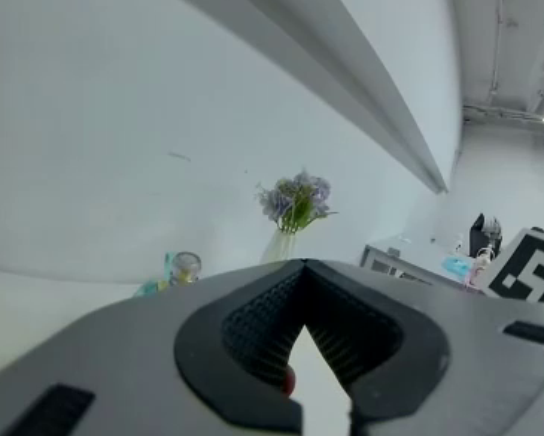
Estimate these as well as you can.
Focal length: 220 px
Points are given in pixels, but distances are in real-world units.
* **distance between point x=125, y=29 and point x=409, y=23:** 91.4 centimeters
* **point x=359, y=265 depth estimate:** 136.7 centimeters
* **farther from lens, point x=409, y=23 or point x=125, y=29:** Point x=409, y=23
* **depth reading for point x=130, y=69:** 29.7 centimeters
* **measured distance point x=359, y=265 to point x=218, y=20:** 140.4 centimeters
